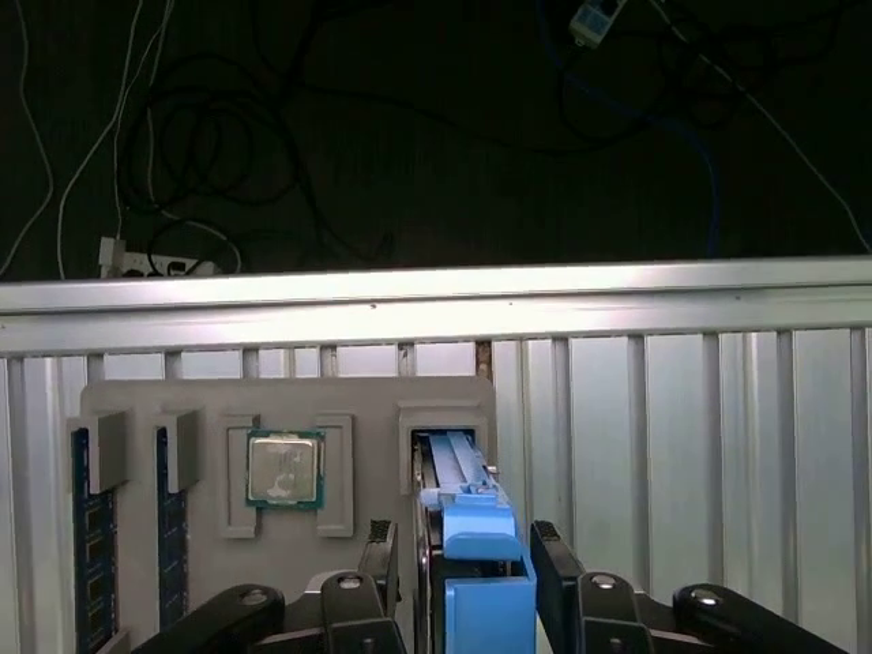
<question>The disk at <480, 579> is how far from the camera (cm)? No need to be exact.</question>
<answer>12 cm.</answer>
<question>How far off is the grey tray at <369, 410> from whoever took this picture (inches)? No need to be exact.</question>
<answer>11 in.</answer>
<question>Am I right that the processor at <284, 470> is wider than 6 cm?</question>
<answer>No.</answer>
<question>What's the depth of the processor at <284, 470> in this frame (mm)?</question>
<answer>256 mm.</answer>
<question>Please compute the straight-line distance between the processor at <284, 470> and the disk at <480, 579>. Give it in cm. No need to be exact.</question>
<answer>16 cm.</answer>
